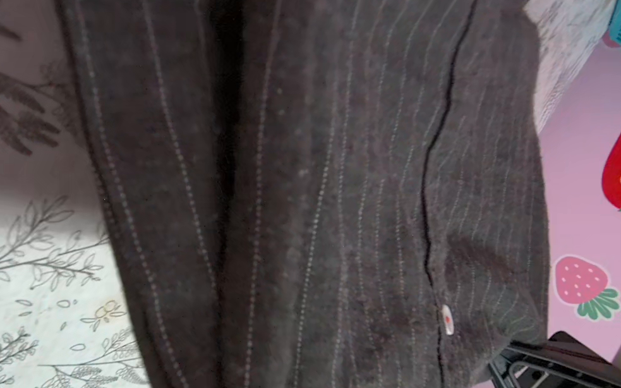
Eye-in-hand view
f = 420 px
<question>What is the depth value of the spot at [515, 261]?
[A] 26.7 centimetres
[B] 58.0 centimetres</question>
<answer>[A]</answer>
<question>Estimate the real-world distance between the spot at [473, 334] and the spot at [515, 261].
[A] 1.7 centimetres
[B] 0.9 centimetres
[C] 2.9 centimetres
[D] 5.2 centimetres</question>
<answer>[D]</answer>
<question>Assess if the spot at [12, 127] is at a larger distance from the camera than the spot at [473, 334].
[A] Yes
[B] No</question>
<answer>[B]</answer>
